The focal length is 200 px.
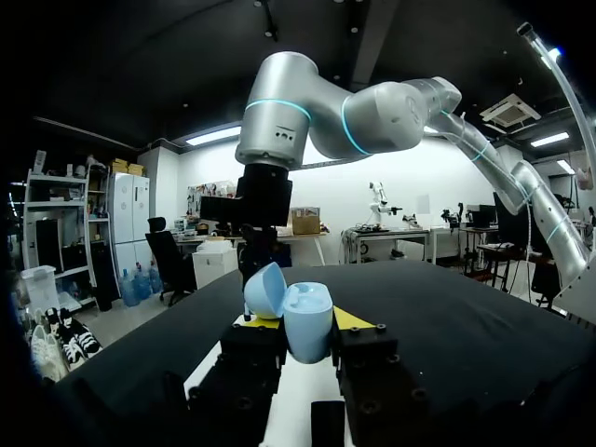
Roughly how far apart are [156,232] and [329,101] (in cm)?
226.9

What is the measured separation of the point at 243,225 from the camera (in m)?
0.228

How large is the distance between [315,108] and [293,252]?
2860 mm

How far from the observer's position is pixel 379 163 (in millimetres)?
2951

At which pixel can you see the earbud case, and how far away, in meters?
[307, 327], 0.087 meters

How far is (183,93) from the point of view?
218.6 cm

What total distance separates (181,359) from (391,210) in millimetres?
2689

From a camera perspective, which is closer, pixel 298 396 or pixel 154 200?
pixel 298 396

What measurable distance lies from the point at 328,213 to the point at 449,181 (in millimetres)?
2365

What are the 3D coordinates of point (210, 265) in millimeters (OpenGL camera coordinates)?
(-1132, -351, -1987)

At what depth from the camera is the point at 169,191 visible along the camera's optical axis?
3.022 meters

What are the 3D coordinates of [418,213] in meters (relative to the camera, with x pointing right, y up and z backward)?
(1.517, 0.297, -2.493)

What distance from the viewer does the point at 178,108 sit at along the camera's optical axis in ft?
8.205

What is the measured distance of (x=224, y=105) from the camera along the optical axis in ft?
8.565

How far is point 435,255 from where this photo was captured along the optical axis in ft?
8.463

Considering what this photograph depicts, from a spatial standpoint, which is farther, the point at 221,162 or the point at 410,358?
the point at 221,162

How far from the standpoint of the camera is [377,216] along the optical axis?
266.4cm

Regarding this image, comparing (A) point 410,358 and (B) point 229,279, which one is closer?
(A) point 410,358
